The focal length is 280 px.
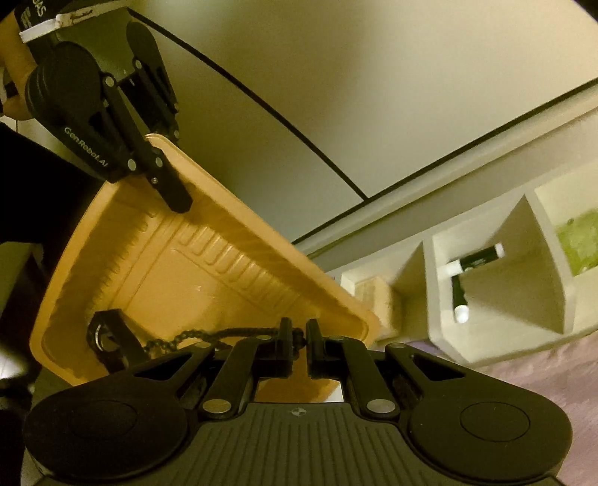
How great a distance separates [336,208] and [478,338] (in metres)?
0.344

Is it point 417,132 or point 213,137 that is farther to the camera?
point 213,137

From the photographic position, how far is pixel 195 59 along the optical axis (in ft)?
1.106

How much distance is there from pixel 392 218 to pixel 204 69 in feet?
1.384

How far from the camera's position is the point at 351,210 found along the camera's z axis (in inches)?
20.25

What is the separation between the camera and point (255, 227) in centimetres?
20.0

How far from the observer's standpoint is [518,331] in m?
0.228

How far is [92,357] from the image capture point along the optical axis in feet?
0.643

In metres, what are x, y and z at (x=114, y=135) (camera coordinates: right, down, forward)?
(-0.093, -0.061, 0.108)

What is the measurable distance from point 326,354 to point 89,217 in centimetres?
17.2

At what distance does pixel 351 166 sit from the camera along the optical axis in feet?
1.454

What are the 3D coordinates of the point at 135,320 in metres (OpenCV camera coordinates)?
(-0.159, 0.063, 0.234)

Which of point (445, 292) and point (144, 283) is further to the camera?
point (445, 292)

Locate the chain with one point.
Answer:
(196, 333)

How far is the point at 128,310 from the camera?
0.230m

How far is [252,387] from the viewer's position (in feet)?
0.227

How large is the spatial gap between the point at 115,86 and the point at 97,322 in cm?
18.9

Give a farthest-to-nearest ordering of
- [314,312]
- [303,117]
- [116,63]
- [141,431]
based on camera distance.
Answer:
[303,117] > [314,312] > [116,63] > [141,431]
